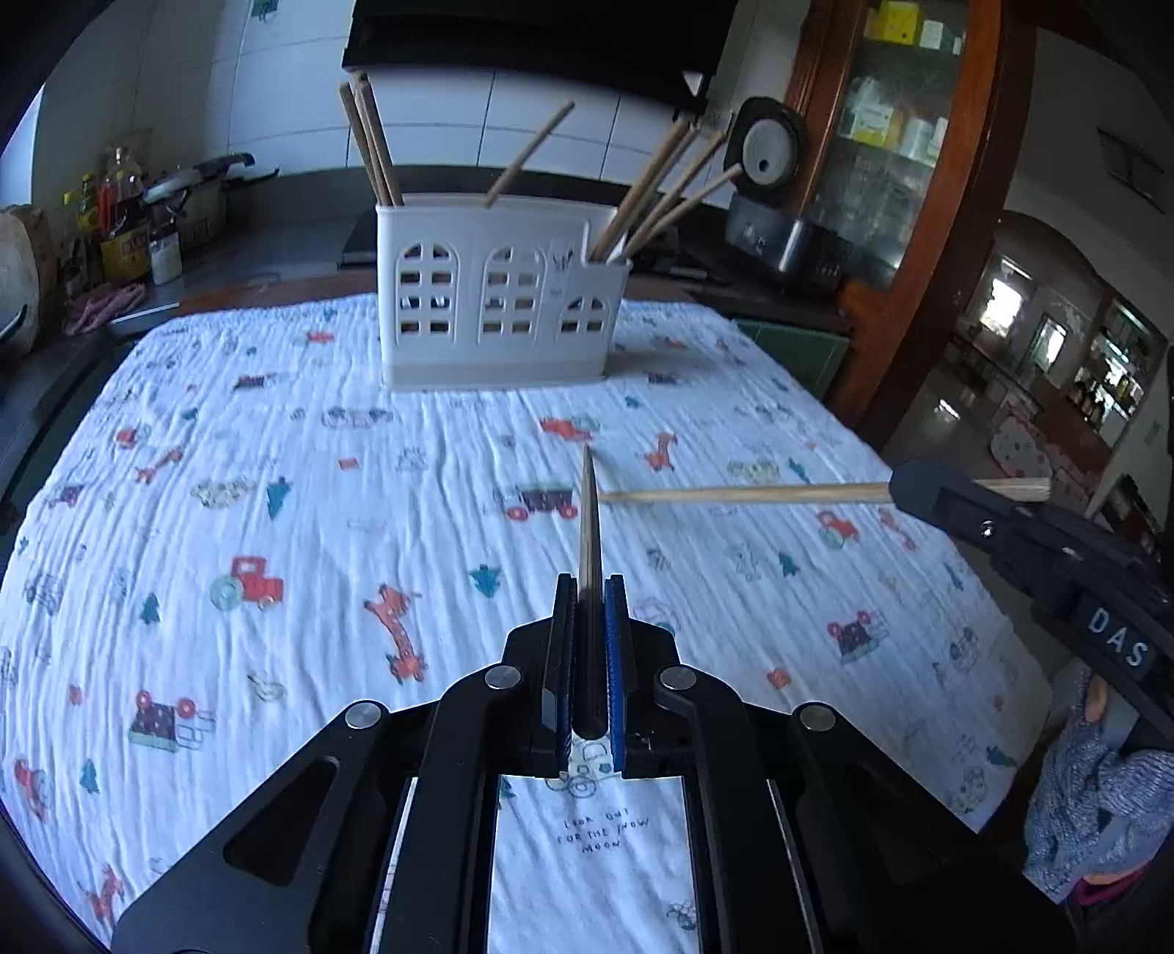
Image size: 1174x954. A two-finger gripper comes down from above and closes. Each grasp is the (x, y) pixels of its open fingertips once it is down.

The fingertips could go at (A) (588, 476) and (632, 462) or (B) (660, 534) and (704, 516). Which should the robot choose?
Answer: B

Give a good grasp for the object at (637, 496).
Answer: [[635, 518], [690, 492]]

